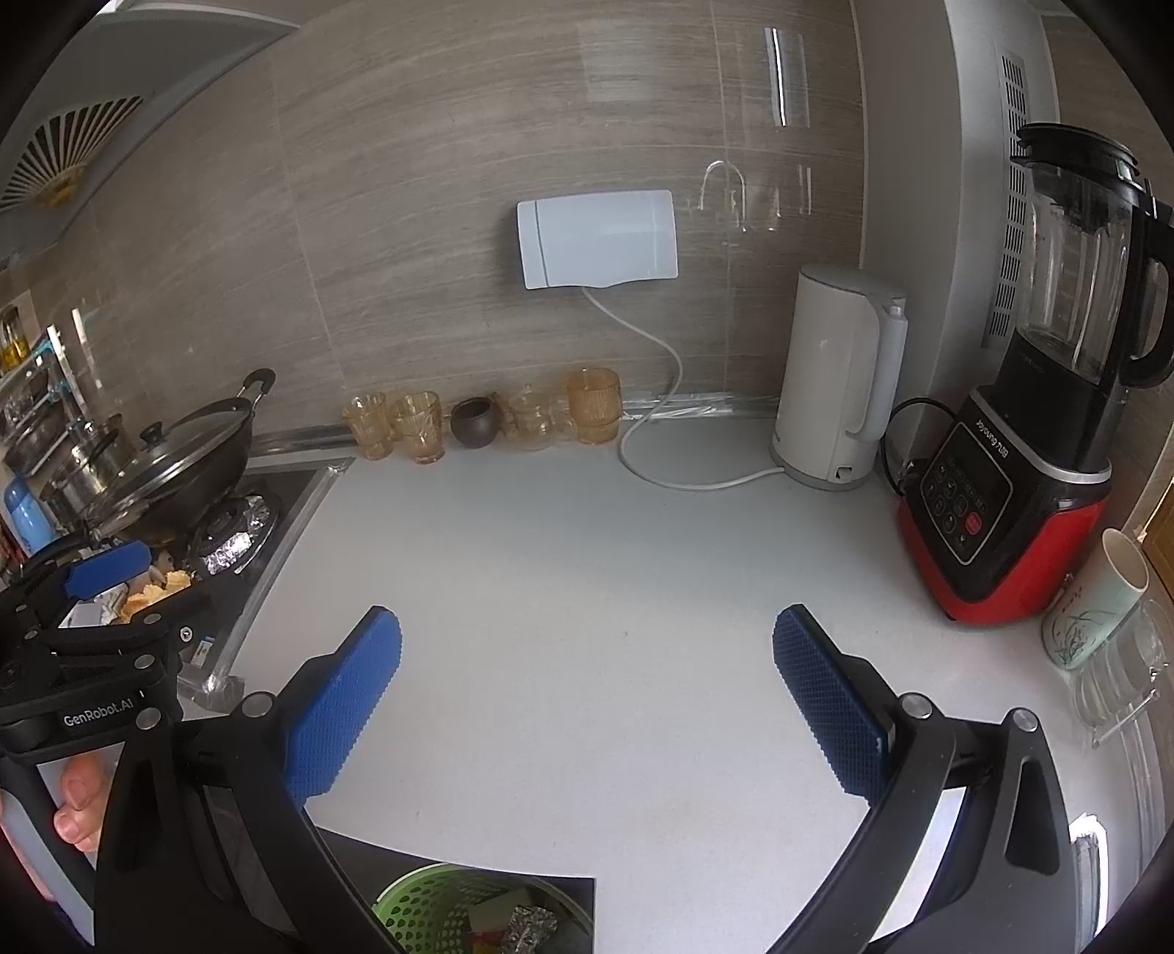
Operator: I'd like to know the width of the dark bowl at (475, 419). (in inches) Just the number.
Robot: 2.9
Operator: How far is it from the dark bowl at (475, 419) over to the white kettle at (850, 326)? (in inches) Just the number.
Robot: 19.2
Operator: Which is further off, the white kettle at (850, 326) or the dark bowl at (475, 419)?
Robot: dark bowl
